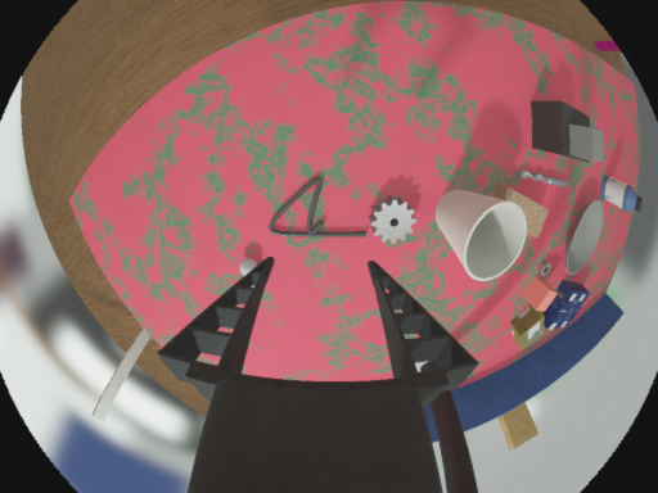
For this image, determine the depth of the cube at (540, 294).
[A] 15.4 inches
[B] 10.3 inches
[C] 6.9 inches
[D] 23.0 inches
[B] 10.3 inches
What is the true 3D distance from the box at (528, 207) to the spot at pixel (348, 9)?
[A] 12.4 inches
[B] 21.9 inches
[A] 12.4 inches
What's the distance to the bulb at (247, 266) from the camera position?
[A] 9.6 inches
[B] 4.5 inches
[C] 20.4 inches
[A] 9.6 inches
How far from the camera would you say the gear at (390, 213) is?
[A] 17.9 inches
[B] 80.7 inches
[C] 8.4 inches
[D] 38.0 inches
[C] 8.4 inches
